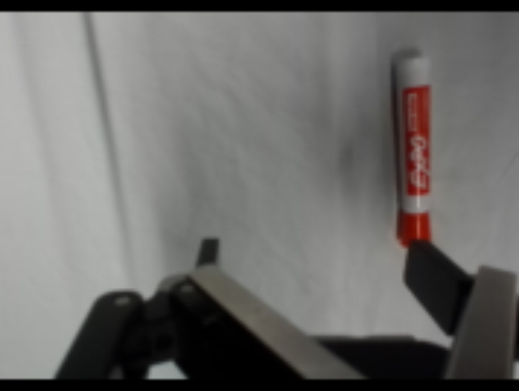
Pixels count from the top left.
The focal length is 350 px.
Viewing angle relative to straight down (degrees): 14°
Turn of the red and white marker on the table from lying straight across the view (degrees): 84°
